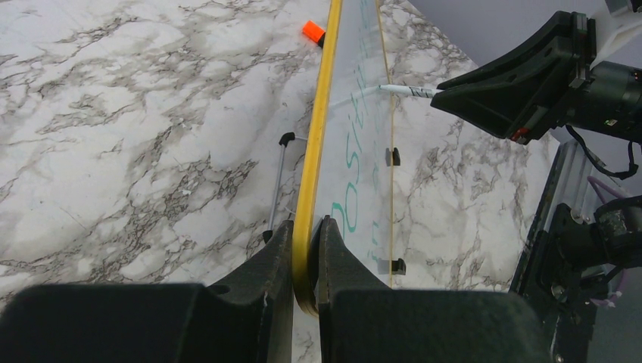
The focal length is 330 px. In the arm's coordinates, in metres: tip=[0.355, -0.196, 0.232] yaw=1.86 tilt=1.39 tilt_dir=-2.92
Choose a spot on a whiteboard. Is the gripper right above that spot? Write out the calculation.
Whiteboard: at (350, 178)
Spot straight below the gripper: (308, 226)
Offset right in the picture ~ 0.034 m
Offset up in the picture ~ 0.045 m
Picture right, in the arm's axes = (cos(yaw), sin(yaw)) = (cos(1.86), sin(1.86)) = (-0.285, 0.958)
Picture up, in the arm's axes = (-sin(yaw), cos(yaw)) = (-0.958, -0.285)
Move = offset right * picture right + offset up * picture up = 0.034 * (-0.285, 0.958) + 0.045 * (-0.958, -0.285) = (-0.053, 0.020) m
Target = tip + move = (0.355, -0.196) + (-0.053, 0.020) = (0.302, -0.176) m
Distance to move = sqrt((-0.053)**2 + 0.020**2) = 0.057 m
Lined up (within 0.02 m)? 0.057 >= 0.02, so no
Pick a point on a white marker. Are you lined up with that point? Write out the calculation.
White marker: at (404, 90)
Spot straight below the gripper: (308, 226)
Offset right in the picture ~ 0.133 m
Offset up in the picture ~ 0.208 m
Picture right, in the arm's axes = (cos(yaw), sin(yaw)) = (cos(1.86), sin(1.86)) = (-0.285, 0.958)
Picture up, in the arm's axes = (-sin(yaw), cos(yaw)) = (-0.958, -0.285)
Move = offset right * picture right + offset up * picture up = 0.133 * (-0.285, 0.958) + 0.208 * (-0.958, -0.285) = (-0.237, 0.068) m
Target = tip + move = (0.355, -0.196) + (-0.237, 0.068) = (0.118, -0.128) m
Distance to move = sqrt((-0.237)**2 + 0.068**2) = 0.247 m
Lined up (within 0.02 m)? 0.247 >= 0.02, so no
